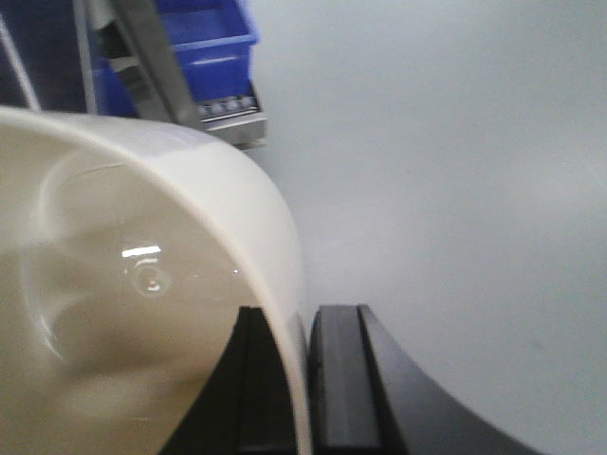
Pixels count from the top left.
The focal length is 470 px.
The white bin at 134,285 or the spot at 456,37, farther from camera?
The spot at 456,37.
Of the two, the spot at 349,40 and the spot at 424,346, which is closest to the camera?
The spot at 424,346.
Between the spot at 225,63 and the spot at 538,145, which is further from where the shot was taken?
The spot at 538,145.
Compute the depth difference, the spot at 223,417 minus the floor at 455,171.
-1.258 meters.
